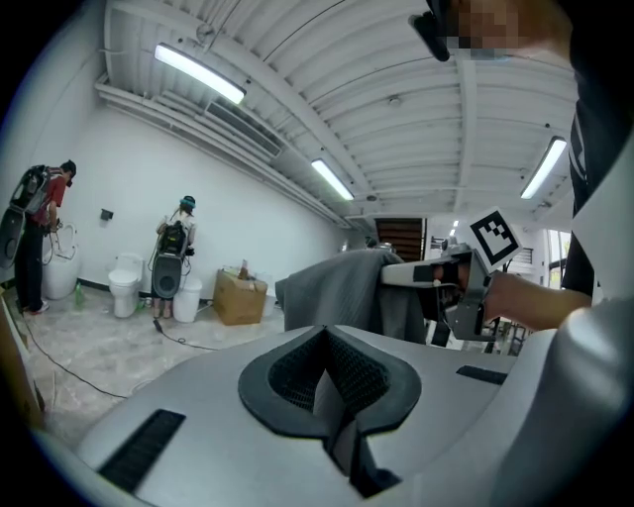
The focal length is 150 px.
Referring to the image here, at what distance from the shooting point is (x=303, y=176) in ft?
9.846

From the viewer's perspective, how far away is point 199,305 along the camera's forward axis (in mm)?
1948

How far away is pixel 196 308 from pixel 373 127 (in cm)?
325.6

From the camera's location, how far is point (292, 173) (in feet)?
9.653

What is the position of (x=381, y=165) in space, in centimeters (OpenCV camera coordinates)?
(99.1, -146.5, 219.3)

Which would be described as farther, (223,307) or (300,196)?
(300,196)

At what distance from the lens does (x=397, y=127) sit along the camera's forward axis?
1.395 metres

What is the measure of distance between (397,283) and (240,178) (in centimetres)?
303.9

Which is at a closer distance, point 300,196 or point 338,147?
point 338,147

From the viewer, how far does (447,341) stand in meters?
1.816

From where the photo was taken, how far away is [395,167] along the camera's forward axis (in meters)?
2.131

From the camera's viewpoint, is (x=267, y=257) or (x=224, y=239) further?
(x=267, y=257)

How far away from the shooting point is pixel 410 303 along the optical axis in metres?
0.175

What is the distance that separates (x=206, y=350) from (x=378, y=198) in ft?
12.943

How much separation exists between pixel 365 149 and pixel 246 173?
2110mm

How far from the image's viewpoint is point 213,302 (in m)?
2.134

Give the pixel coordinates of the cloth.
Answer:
[337, 286]

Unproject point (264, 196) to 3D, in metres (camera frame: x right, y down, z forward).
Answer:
(-1.169, -1.146, 2.785)
